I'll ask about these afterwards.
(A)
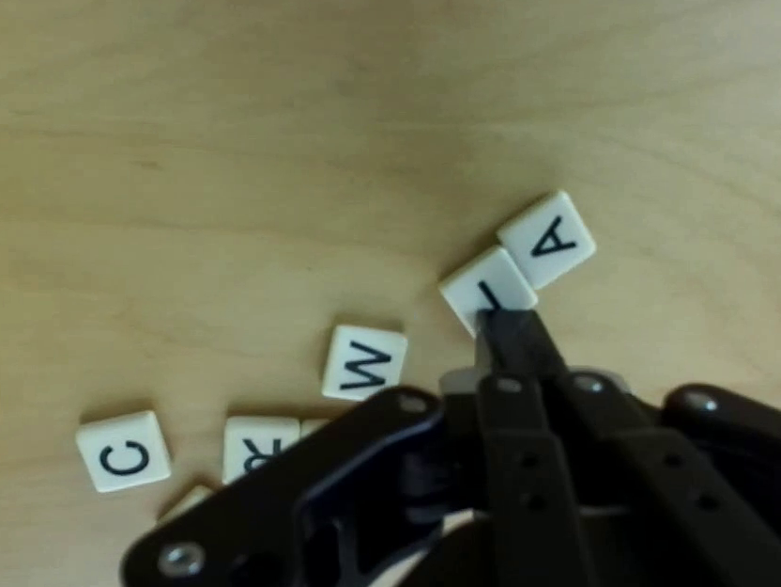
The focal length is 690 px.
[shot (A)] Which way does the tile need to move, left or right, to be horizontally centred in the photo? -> right
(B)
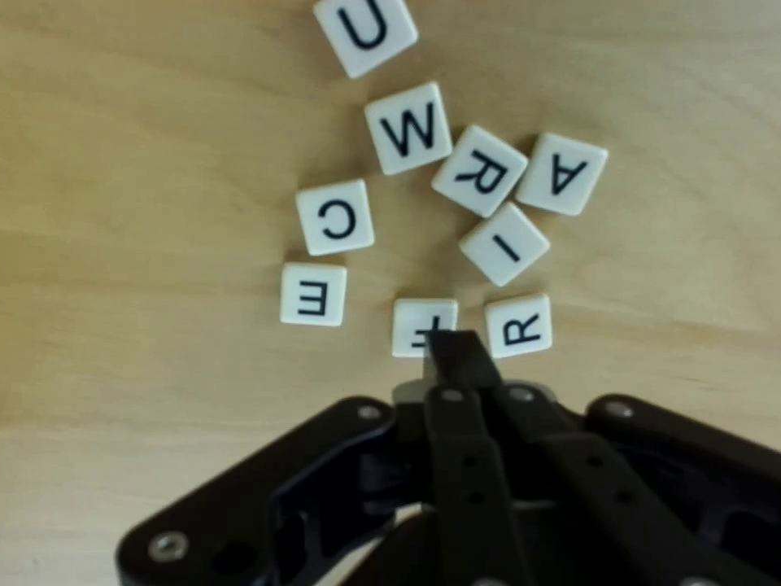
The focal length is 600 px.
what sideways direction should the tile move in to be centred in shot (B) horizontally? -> left
